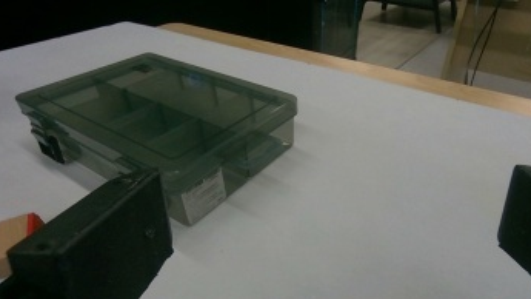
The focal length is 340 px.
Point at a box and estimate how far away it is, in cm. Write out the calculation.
Pixel: (153, 116)
Endpoints: (19, 95), (264, 167)
Size in the image = sqrt((264 - 19)^2 + (167 - 95)^2) = 255 px
Physical size ≈ 21.1 cm
Depth = focal length * physical size / size in the image = 340 * 21.1 / 255 = 28.1 cm
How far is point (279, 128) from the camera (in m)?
0.27
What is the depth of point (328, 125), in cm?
33.7
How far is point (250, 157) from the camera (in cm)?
25.1
